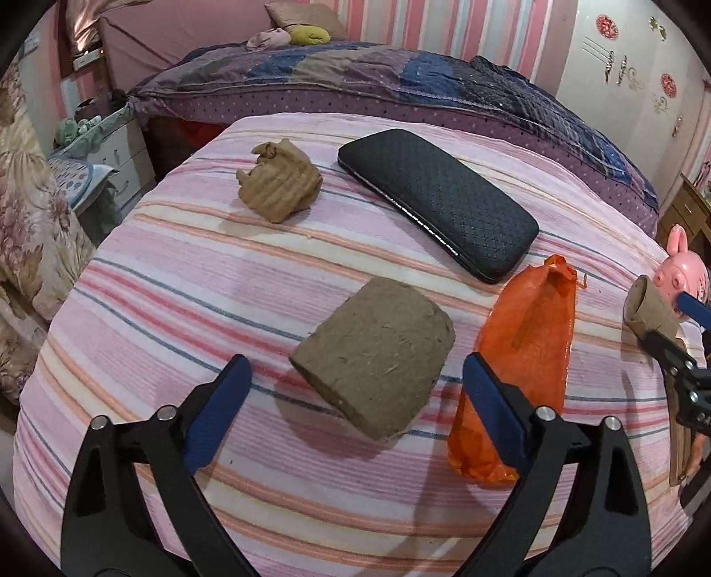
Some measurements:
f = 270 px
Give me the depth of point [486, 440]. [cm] Maybe 9.2 centimetres.
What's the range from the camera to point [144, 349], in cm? Maybe 10.6 centimetres.
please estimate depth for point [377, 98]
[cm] Somewhere near 57.4 centimetres.
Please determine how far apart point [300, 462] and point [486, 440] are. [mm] It comes to 77 millimetres.
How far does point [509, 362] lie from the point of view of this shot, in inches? 4.5 inches from the camera.
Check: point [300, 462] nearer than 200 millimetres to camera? yes
